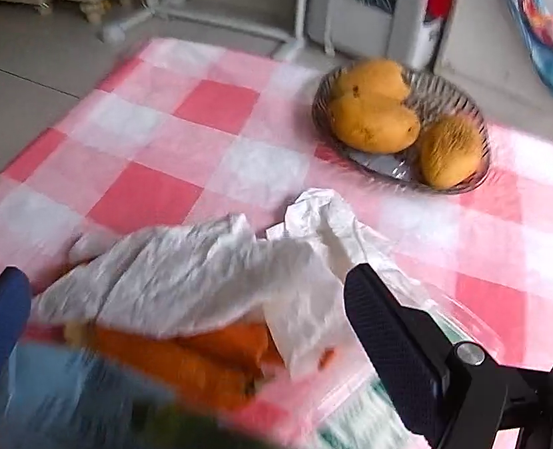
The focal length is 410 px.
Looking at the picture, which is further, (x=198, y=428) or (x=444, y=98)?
(x=444, y=98)

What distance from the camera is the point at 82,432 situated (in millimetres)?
112

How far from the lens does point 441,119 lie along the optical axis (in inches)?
11.06

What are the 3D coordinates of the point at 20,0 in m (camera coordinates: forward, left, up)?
(1.281, 1.050, 0.930)

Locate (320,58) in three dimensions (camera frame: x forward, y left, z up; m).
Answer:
(1.180, -0.151, 0.498)

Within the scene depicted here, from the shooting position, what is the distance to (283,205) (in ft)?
0.832

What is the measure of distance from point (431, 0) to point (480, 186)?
0.861 m

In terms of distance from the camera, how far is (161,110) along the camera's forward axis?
29.6 cm

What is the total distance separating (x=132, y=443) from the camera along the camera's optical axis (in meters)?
0.106

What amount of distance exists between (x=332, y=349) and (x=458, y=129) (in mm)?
180

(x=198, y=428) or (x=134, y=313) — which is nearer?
(x=198, y=428)

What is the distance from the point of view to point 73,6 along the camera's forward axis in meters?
1.361

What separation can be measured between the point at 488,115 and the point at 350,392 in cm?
118.8

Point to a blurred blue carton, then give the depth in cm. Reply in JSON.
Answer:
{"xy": [120, 446], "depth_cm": 10.6}

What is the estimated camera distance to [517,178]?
29.1cm

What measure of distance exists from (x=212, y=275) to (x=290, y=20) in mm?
1357

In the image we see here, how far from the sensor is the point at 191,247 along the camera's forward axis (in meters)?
0.167

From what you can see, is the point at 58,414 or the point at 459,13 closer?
the point at 58,414
